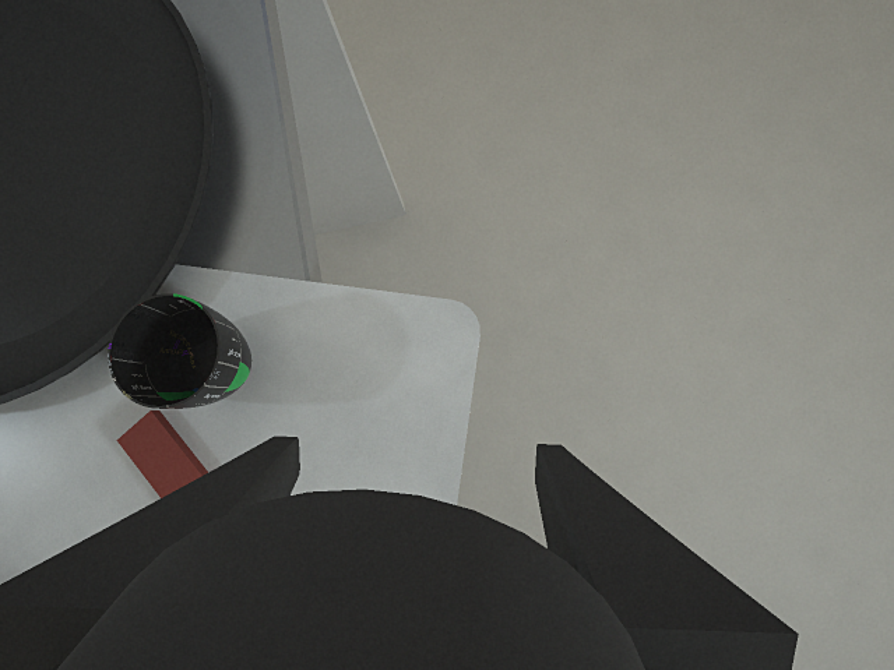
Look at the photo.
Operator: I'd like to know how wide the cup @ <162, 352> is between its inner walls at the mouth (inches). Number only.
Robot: 1.9
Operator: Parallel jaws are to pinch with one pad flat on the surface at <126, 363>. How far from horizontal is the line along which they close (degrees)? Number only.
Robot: 2
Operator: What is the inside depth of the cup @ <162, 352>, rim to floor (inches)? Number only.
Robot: 1.9
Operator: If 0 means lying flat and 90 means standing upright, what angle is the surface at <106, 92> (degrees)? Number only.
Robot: 0
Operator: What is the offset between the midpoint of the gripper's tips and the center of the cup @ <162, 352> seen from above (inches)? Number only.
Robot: 4.9
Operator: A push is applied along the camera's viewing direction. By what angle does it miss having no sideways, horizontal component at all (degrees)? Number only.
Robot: 10
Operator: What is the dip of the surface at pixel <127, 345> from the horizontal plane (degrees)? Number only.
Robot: 88
